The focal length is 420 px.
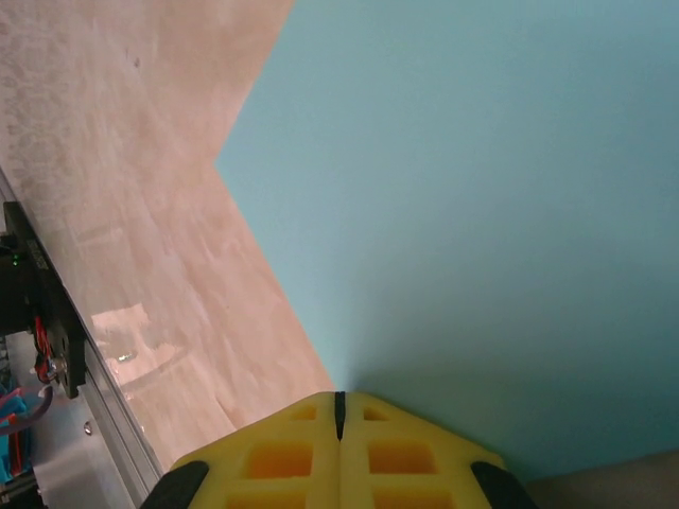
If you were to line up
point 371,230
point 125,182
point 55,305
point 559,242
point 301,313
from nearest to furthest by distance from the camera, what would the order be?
point 559,242 → point 371,230 → point 301,313 → point 125,182 → point 55,305

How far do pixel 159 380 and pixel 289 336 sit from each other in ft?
0.349

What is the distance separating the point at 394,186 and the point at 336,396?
4.5cm

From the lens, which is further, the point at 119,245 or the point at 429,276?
the point at 119,245

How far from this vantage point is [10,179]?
39.1cm

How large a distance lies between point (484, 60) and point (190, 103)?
3.69 inches

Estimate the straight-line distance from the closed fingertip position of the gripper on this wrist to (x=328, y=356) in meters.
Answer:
0.014

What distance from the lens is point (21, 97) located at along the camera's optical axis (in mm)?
293

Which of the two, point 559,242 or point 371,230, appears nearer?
point 559,242

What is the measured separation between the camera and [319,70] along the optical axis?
0.085 m

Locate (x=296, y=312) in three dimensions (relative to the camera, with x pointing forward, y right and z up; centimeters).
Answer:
(10.5, -1.1, -1.3)

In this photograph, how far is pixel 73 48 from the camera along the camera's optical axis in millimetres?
194

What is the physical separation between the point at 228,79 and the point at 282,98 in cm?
2.4

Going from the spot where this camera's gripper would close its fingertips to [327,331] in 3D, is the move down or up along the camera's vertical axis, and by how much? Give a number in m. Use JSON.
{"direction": "up", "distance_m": 0.018}

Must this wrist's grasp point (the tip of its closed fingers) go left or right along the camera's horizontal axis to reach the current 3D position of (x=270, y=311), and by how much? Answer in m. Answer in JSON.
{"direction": "left", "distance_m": 0.019}

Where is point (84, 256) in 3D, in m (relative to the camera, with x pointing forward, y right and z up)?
(0.242, -0.150, 0.002)

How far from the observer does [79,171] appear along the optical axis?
0.221m

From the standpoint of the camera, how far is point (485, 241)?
0.066 meters

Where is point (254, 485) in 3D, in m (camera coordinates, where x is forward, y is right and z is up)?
(0.059, -0.012, -0.032)

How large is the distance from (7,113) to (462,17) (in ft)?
1.347

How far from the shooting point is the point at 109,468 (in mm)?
282

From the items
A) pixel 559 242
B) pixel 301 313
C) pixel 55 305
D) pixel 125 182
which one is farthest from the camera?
pixel 55 305

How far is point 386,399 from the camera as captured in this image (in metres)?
0.088

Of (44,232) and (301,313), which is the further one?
(44,232)

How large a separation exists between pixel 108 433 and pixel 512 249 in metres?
0.295

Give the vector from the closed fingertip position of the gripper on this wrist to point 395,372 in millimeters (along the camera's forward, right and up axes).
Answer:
(-9, 11, 12)

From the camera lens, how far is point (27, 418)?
34.6cm
